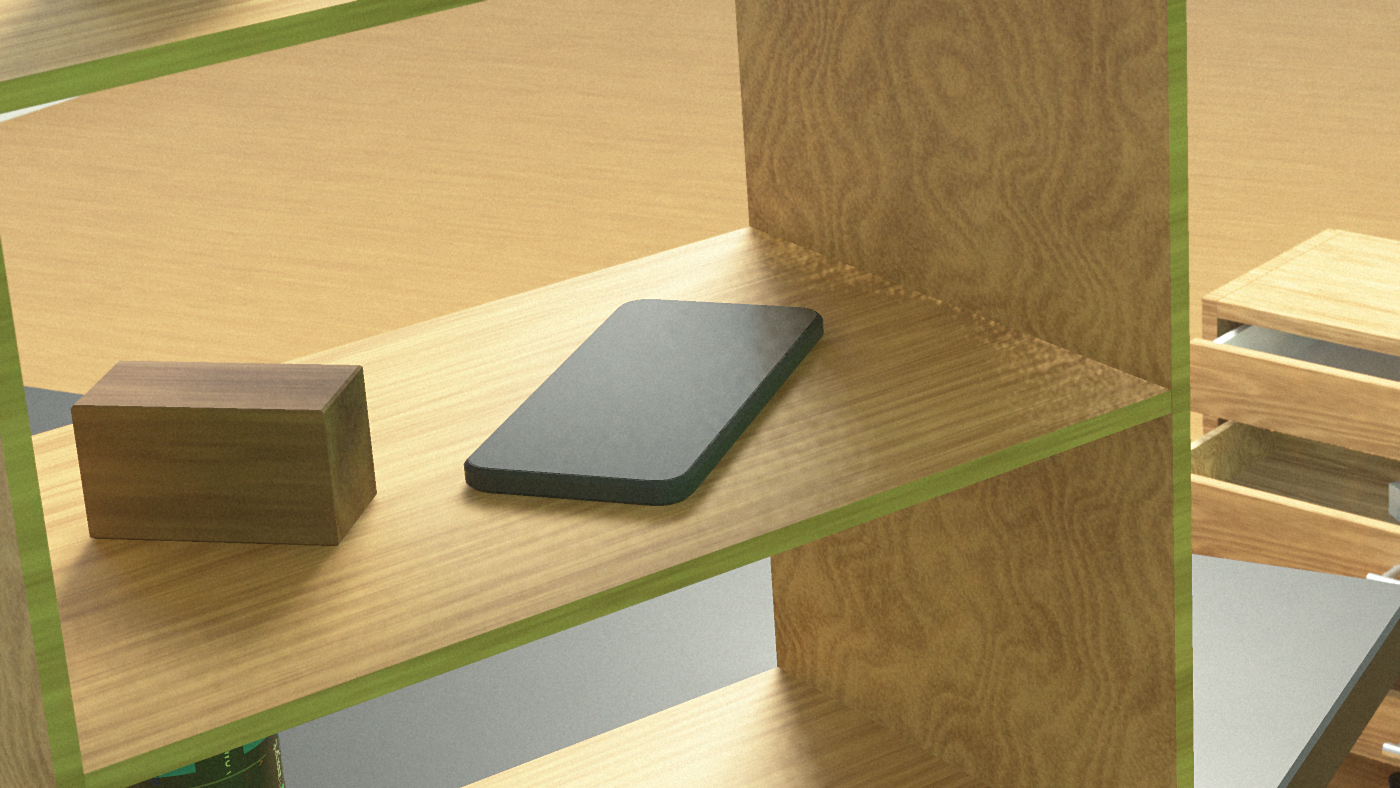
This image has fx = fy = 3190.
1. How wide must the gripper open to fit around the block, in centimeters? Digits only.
5.5
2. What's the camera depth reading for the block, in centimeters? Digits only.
93.6
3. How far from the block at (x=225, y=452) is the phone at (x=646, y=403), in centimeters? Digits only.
14.3
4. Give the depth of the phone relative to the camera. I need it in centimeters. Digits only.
100.8
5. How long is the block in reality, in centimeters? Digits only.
8.7
